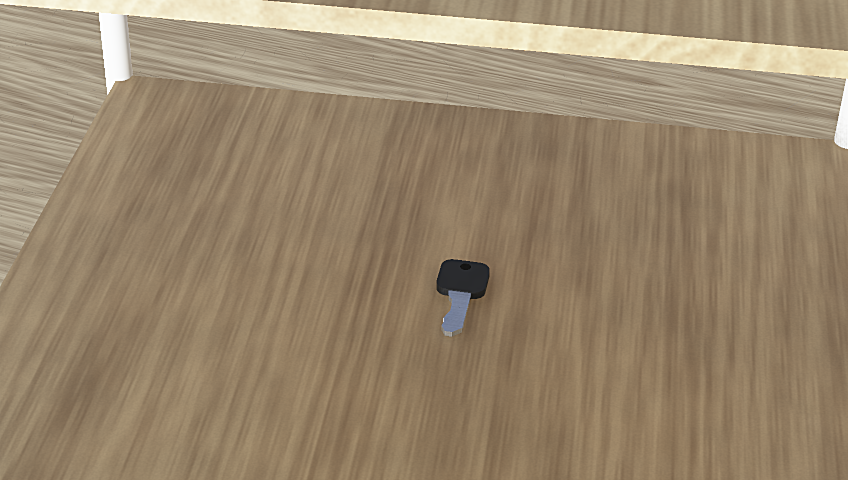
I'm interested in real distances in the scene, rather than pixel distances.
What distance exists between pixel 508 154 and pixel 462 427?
165mm

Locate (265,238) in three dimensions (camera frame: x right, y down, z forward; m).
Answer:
(-0.060, -0.001, 0.629)

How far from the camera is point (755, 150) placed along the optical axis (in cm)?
68.5

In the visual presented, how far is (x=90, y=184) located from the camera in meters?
0.66

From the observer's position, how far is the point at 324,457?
535 mm

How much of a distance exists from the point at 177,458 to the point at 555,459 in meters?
0.12

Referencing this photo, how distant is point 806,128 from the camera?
271.9cm

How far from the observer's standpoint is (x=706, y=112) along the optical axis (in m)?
2.75

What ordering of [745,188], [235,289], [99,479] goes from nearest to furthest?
[99,479]
[235,289]
[745,188]

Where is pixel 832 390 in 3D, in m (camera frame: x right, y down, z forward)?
(0.139, 0.051, 0.566)

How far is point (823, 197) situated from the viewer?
65.9 centimetres

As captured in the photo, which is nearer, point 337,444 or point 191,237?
point 337,444

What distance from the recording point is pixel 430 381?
566 mm

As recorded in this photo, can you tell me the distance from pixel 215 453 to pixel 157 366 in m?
0.05

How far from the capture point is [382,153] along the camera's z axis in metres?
0.68

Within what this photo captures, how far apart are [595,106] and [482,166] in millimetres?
2113

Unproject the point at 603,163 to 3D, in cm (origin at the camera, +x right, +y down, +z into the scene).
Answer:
(7.3, -3.1, 67.5)

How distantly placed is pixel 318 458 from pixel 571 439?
8.3cm

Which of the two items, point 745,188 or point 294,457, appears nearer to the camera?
point 294,457

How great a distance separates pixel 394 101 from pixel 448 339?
0.16m

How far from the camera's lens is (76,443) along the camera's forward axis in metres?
0.54

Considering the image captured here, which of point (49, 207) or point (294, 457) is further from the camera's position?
point (49, 207)

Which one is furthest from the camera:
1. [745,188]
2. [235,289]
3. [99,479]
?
[745,188]
